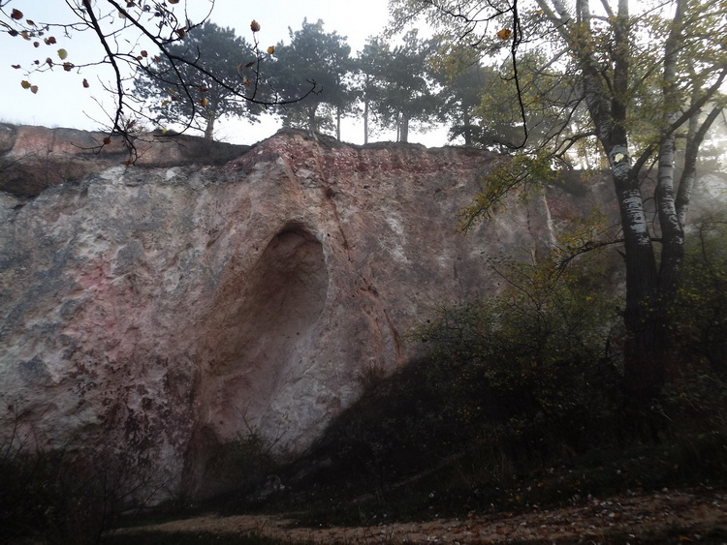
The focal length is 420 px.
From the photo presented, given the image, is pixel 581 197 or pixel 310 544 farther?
pixel 581 197

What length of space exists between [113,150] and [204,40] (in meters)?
7.98

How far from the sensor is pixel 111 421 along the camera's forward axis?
9250 millimetres

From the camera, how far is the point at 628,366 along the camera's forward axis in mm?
7070

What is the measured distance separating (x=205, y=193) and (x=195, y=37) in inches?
410

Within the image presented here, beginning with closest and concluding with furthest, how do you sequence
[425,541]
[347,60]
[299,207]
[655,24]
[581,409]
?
[425,541], [581,409], [655,24], [299,207], [347,60]

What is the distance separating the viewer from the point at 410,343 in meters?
10.5

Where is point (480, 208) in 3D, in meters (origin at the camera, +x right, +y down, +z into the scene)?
(2.53, -1.39, 9.02)

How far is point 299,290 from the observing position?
11648mm

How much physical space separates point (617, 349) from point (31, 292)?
42.2ft

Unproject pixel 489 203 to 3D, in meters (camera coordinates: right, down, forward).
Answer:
(2.70, -1.48, 8.93)

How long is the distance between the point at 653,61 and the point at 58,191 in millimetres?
14346

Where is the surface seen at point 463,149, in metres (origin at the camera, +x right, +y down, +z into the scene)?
(3.27, -4.01, 13.55)

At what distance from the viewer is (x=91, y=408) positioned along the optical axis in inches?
360

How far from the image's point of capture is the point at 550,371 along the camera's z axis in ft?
21.5

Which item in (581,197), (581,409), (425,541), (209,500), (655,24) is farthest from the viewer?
(581,197)

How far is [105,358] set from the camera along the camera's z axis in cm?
961

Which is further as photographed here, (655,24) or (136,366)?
(136,366)

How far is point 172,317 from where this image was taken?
10.2 meters

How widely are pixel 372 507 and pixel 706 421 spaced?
4.97 meters

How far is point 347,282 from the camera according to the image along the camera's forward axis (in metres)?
11.0

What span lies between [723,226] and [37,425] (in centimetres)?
1586

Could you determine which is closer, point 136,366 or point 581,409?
point 581,409
